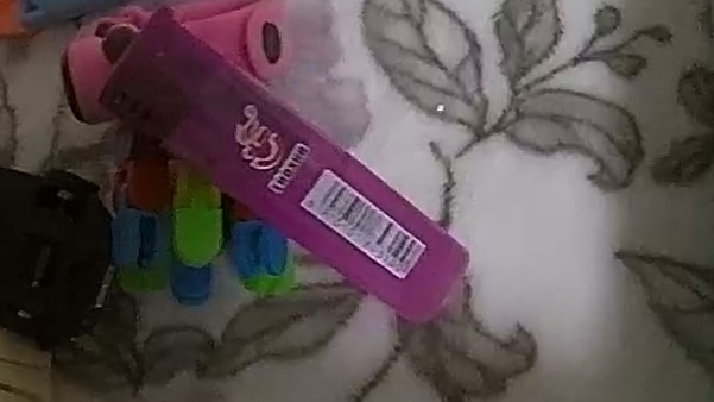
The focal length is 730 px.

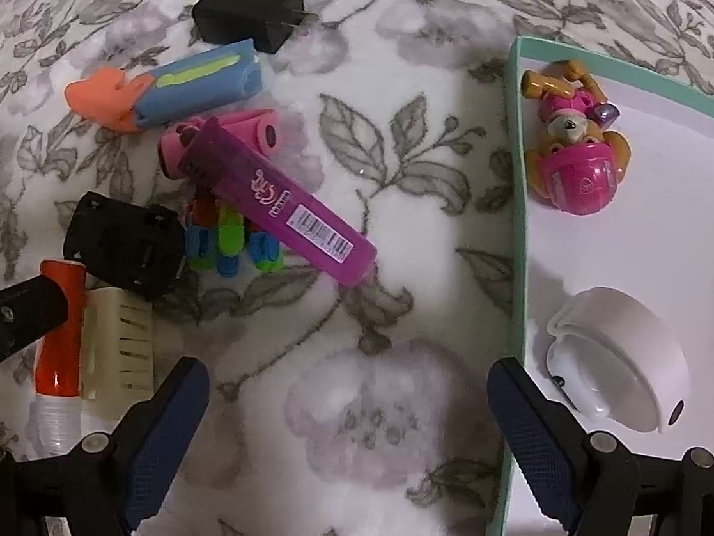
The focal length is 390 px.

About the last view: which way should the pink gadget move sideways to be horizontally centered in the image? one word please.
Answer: Right.
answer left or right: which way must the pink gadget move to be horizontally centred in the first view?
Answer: Right.
